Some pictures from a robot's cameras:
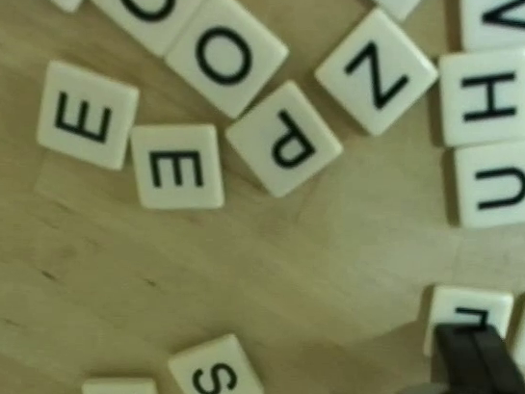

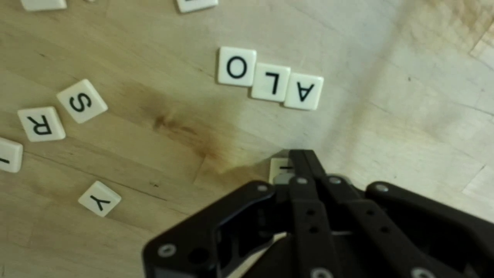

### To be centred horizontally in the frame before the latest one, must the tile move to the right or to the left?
Left

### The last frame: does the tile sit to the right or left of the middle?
Left

